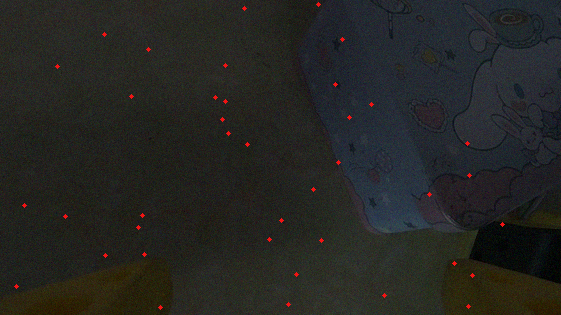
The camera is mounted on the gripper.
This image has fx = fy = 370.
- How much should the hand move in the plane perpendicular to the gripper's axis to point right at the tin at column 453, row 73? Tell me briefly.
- Shift 0.066 m right and 0.017 m up.
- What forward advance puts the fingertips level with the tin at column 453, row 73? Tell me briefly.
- 0.094 m or so.
